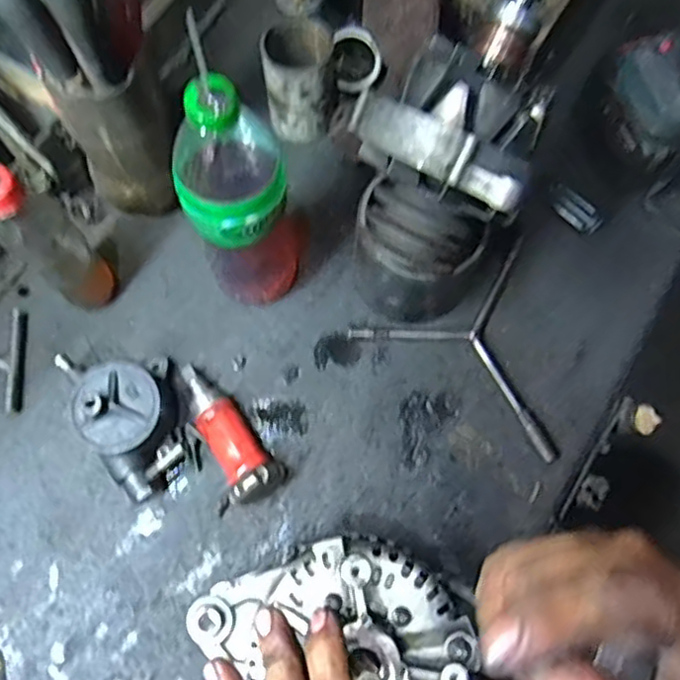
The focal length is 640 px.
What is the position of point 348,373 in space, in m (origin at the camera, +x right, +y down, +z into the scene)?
(0.008, 0.031, 0.607)

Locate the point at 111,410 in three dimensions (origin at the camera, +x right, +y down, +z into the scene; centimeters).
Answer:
(-19.0, 5.9, 53.4)

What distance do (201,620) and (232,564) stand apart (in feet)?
0.63

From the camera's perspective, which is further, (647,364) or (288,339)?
(647,364)

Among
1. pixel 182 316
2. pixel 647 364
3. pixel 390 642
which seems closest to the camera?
pixel 390 642

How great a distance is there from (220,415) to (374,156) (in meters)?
0.25

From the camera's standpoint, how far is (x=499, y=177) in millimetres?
397

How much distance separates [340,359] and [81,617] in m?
0.32

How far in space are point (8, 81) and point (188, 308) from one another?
36.3 cm

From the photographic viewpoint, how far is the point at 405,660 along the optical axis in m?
0.37

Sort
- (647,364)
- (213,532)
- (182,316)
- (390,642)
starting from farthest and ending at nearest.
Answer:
(647,364) > (182,316) > (213,532) > (390,642)

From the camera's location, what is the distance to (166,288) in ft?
2.06

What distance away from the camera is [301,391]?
60.3 cm

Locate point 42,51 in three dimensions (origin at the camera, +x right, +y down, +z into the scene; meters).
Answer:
(-0.214, -0.208, 0.464)

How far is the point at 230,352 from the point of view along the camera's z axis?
0.61m

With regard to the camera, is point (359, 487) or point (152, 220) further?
point (152, 220)

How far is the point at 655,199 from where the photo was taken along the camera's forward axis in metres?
0.65

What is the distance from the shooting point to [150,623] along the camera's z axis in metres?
0.54

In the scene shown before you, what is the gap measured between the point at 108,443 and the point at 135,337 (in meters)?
0.12

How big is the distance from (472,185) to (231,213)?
16.4cm

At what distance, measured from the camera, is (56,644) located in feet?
1.77

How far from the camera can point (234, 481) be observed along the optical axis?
1.764ft
